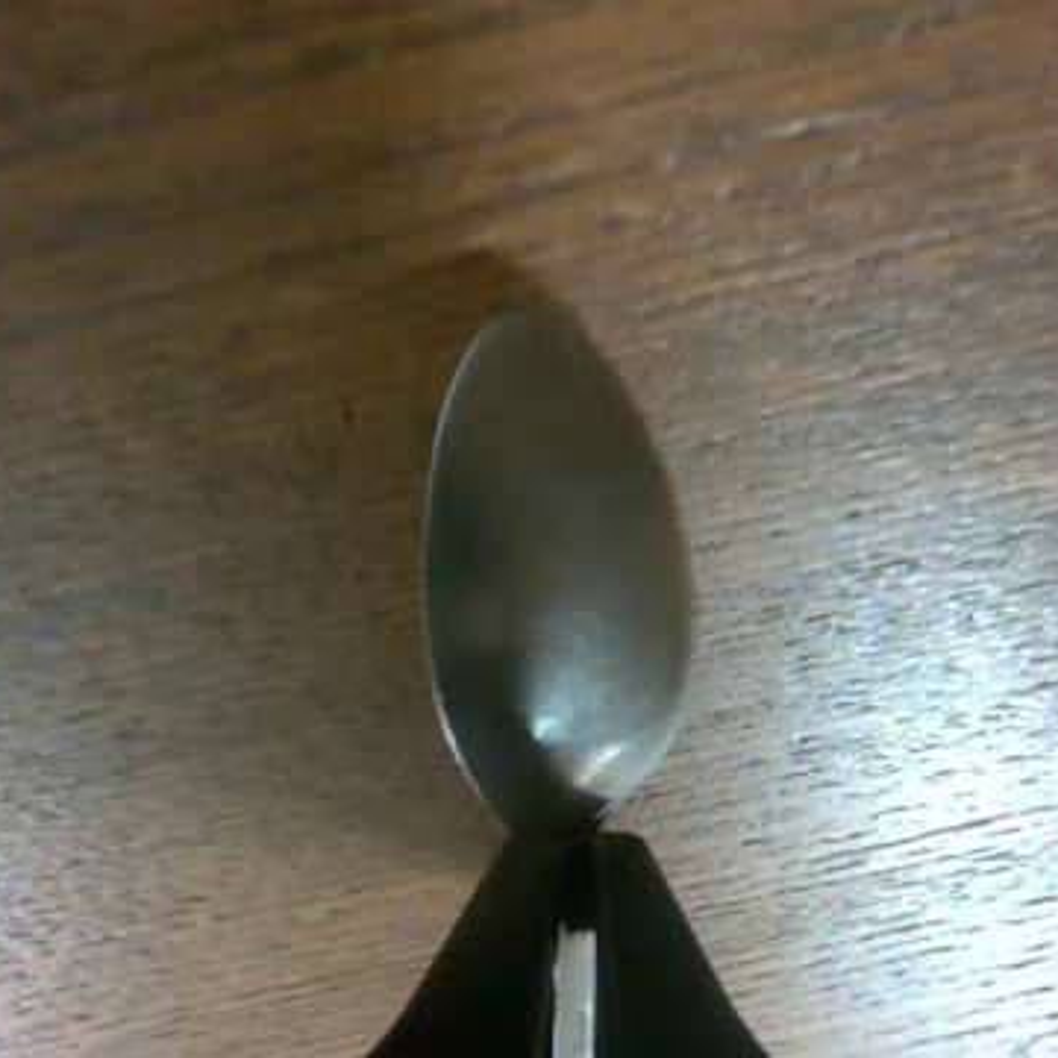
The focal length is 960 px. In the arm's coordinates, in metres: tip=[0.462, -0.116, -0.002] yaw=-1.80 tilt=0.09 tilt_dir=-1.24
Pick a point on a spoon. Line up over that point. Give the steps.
Spoon: at (509, 630)
Spot straight below the gripper: (559, 838)
Gap right in the image ≈ -0.004 m
Gap up in the image ≈ 0.028 m
Image right, in the arm's axes = (cos(yaw), sin(yaw)) = (cos(-1.80), sin(-1.80)) = (-0.227, -0.974)
Image up, in the arm's axes = (-sin(yaw), cos(yaw)) = (0.974, -0.227)
Move = gap right * image right + gap up * image up = -0.004 * (-0.227, -0.974) + 0.028 * (0.974, -0.227) = (0.028, -0.002) m
Target = tip + move = (0.462, -0.116) + (0.028, -0.002) = (0.490, -0.118) m
Length of the move = sqrt(0.028^2 + (-0.002)^2) = 0.028 m
Lined up to begin with (within 0.02 m)? 0.028 >= 0.02, so no
